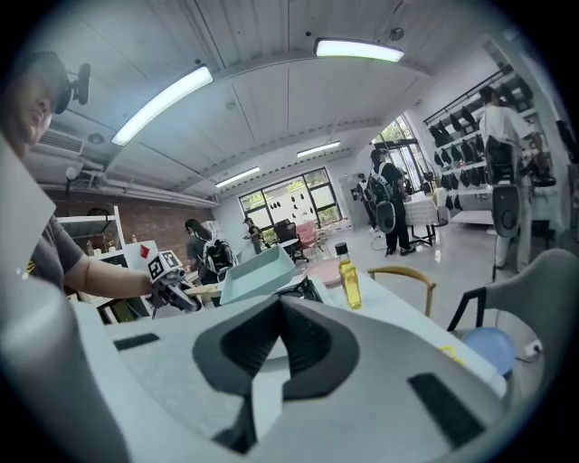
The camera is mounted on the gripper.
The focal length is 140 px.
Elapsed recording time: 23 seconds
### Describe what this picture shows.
A fisheye view from a gripper shows a bright white room where several people, some wearing backpack-like gear, stand around tables and chairs.

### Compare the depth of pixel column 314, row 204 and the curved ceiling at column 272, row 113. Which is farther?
Pixel column 314, row 204

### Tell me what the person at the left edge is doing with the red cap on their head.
The cap is dark, not red

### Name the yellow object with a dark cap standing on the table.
A bottle

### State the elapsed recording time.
The elapsed recording time is 23 seconds.

